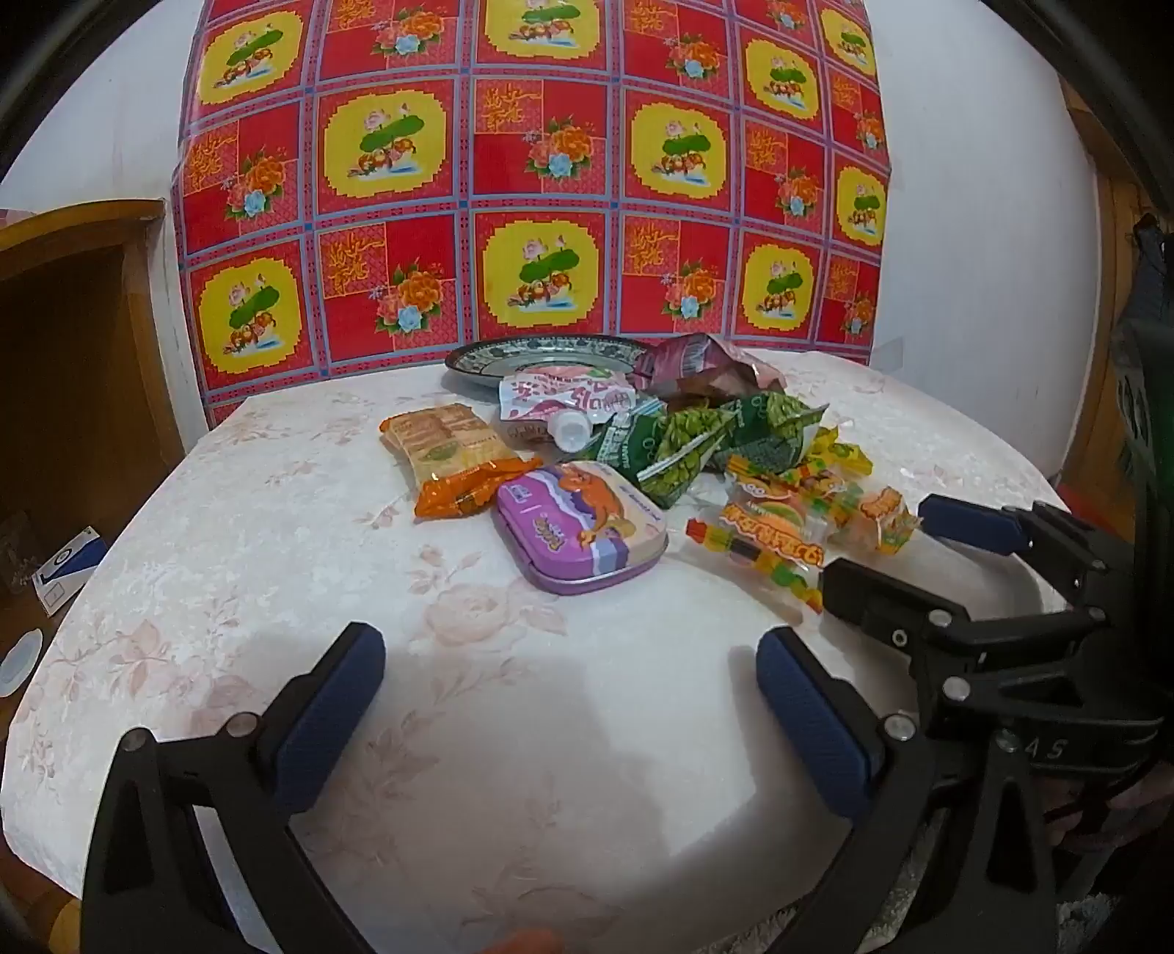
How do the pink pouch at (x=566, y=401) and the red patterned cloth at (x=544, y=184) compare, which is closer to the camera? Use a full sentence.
When the pink pouch at (x=566, y=401) and the red patterned cloth at (x=544, y=184) are compared by distance to the camera, the closer is the pink pouch.

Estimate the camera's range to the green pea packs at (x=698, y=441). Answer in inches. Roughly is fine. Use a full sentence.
From where the picture was taken, the green pea packs at (x=698, y=441) is about 7 inches away.

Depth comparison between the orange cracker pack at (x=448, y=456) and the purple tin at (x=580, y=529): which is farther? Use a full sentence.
Of the orange cracker pack at (x=448, y=456) and the purple tin at (x=580, y=529), the one with the larger depth is the orange cracker pack.

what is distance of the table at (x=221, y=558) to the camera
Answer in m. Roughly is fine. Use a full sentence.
The z-distance from the camera to the table at (x=221, y=558) is 0.14 meters.

